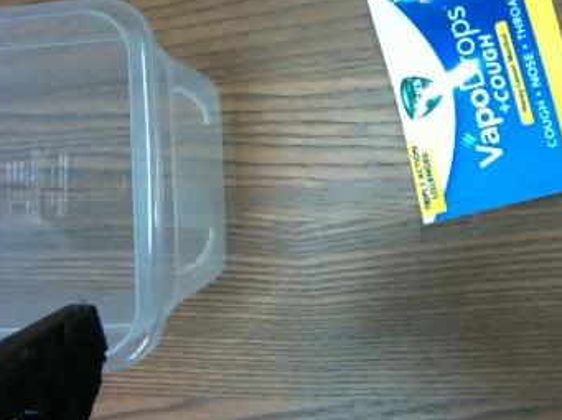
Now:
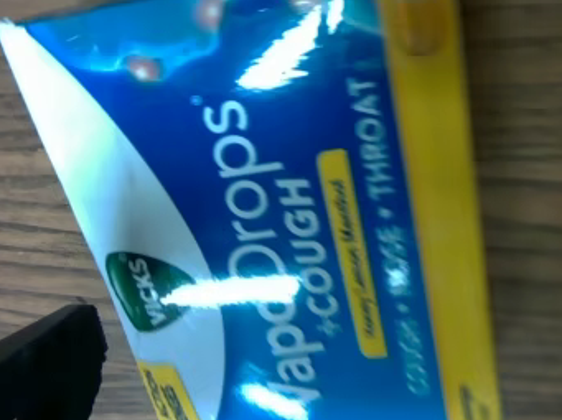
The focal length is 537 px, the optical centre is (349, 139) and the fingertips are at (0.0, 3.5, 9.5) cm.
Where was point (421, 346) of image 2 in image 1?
[549, 115]
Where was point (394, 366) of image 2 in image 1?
[538, 129]
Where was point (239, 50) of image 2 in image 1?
out of view
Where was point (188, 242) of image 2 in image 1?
[440, 69]
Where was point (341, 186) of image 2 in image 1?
[506, 36]
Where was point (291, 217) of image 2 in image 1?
[485, 52]
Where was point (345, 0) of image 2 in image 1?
out of view
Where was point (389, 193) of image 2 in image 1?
[526, 37]
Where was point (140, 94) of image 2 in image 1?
[421, 8]
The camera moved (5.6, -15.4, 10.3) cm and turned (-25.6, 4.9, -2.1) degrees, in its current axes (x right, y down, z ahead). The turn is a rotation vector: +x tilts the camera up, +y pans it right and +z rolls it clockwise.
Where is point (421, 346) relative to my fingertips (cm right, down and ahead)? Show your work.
Match in image 1: (549, 115)
Lens distortion: small
Without the rotation = (549, 115) rotated by (25.6, -4.9, 2.1) degrees = (525, -136)
Shift in y = -136 − 346 = -482 px
Pixels from centre = -136 − 139 = -275 px
Depth = (focal length × move down − pixels from centre × move ahead) / shift = (537 × (-15.4) − (-275) × 10.3) / (-482) = (-8269.8 − (-2832.5)) / (-482) = -5437.3 / (-482) = 11.3 cm
Right of the camera = (x − centre x) × depth / focal length = (421 − 349) × 11.3 / 537 = 1.5 cm
Down from the camera = (y − centre y) × depth / focal length = (346 − 139) × 11.3 / 537 = 4.4 cm
From the fingertips = (right, down, depth) − fingertips = (1.5, 4.4, 11.3) − (0.0, 3.5, 9.5) = (1.5, 0.9, 1.8) cm
Is that point where the fingertips would close? maybe
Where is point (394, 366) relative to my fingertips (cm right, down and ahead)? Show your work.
Match in image 1: (538, 129)
Lens distortion: small
Without the rotation = (538, 129) rotated by (25.6, -4.9, 2.1) degrees = (510, -120)
Shift in y = -120 − 366 = -486 px
Pixels from centre = -120 − 139 = -259 px
Depth = (focal length × move down − pixels from centre × move ahead) / shift = (537 × (-15.4) − (-259) × 10.3) / (-486) = (-8269.8 − (-2667.7)) / (-486) = -5602.1 / (-486) = 11.5 cm
Right of the camera = (x − centre x) × depth / focal length = (394 − 349) × 11.5 / 537 = 1.0 cm
Down from the camera = (y − centre y) × depth / focal length = (366 − 139) × 11.5 / 537 = 4.9 cm
From the fingertips = (right, down, depth) − fingertips = (1.0, 4.9, 11.5) − (0.0, 3.5, 9.5) = (1.0, 1.4, 2.0) cm
Is that point where the fingertips would close? no
